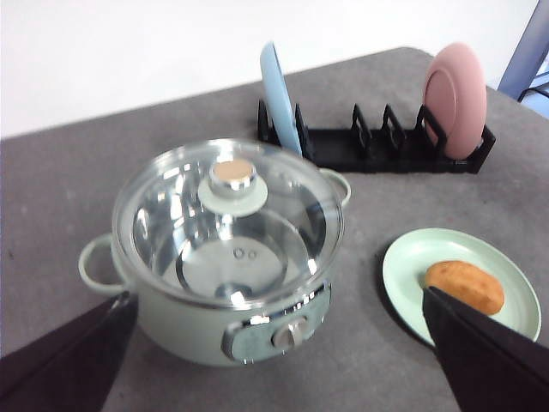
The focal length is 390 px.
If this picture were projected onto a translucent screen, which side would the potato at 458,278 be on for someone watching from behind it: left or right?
Left.

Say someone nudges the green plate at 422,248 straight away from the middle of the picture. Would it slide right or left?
Right.

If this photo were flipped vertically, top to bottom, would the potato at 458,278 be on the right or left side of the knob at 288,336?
Right.

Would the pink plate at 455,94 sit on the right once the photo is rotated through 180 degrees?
No.

